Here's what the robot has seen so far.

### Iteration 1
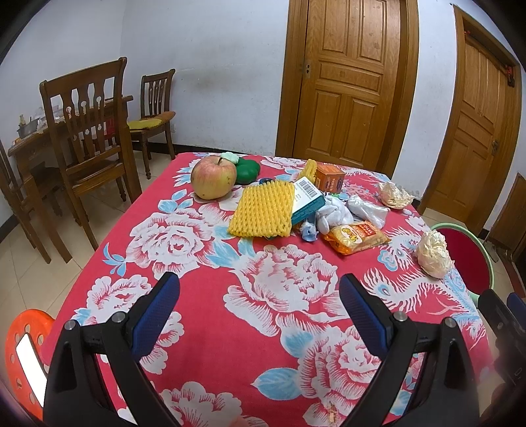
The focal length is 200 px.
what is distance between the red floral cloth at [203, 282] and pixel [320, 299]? 124 millimetres
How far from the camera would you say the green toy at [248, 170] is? 369 millimetres
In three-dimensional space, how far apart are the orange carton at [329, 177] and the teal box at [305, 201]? 130 millimetres

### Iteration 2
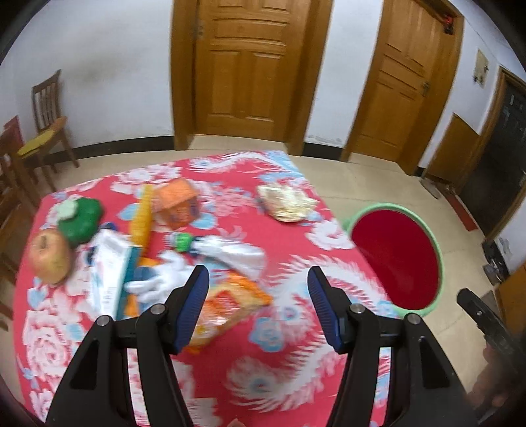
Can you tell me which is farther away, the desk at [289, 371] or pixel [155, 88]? Pixel [155, 88]
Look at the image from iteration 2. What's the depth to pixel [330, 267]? 237 millimetres
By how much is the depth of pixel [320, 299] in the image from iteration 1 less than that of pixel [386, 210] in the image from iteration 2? 179 millimetres

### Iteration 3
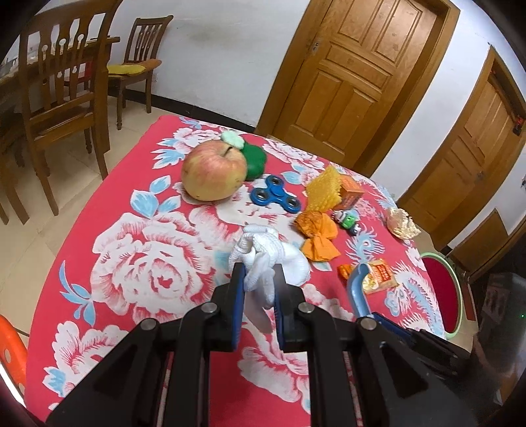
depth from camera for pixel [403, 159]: 1224 millimetres
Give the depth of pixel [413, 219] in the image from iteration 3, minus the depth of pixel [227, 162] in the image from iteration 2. 1331 millimetres
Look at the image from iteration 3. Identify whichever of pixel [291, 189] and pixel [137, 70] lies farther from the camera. Pixel [137, 70]

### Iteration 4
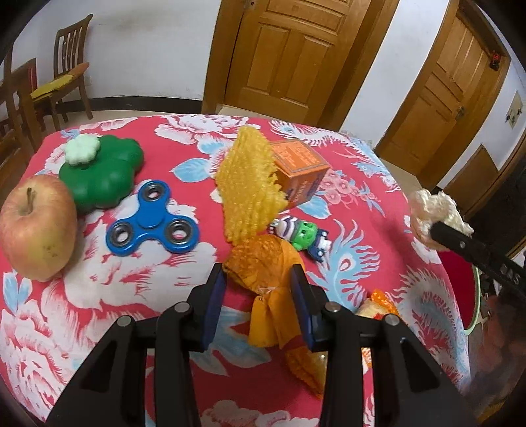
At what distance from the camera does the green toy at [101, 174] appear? 125 millimetres
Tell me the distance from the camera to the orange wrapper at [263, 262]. 117 millimetres
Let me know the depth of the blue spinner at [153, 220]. 131 millimetres
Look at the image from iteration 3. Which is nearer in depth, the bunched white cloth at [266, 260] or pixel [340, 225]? The bunched white cloth at [266, 260]
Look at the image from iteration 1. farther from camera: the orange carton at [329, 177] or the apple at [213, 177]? The orange carton
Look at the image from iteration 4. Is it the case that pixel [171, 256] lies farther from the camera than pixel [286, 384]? Yep
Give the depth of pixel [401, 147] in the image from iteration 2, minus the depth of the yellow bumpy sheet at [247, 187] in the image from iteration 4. 1551 millimetres
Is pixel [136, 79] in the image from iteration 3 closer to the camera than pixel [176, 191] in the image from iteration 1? Nope
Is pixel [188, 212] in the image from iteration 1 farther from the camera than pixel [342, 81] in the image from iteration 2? Nope
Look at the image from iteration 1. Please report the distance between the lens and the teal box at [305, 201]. 245 millimetres
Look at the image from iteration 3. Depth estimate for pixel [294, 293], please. 90 millimetres
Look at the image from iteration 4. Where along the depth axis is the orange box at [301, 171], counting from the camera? 146 millimetres
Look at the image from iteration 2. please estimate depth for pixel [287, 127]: 1519 millimetres
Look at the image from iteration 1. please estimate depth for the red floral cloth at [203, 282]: 203 millimetres
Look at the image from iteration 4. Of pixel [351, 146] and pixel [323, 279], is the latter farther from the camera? Nope
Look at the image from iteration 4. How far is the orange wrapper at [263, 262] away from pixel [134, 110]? 1696 millimetres
